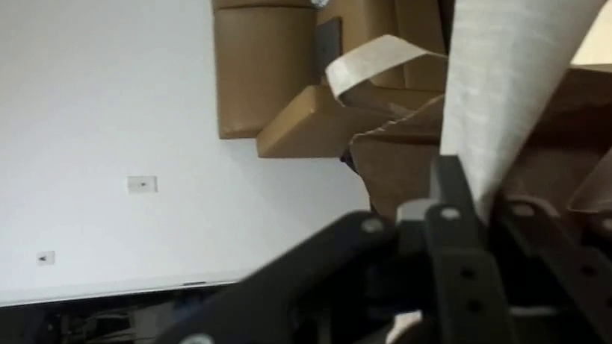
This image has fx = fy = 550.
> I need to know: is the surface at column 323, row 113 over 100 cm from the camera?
Yes.
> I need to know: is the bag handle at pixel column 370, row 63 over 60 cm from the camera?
No.
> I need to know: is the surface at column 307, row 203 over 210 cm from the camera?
Yes.
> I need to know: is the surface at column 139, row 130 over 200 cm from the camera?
Yes.
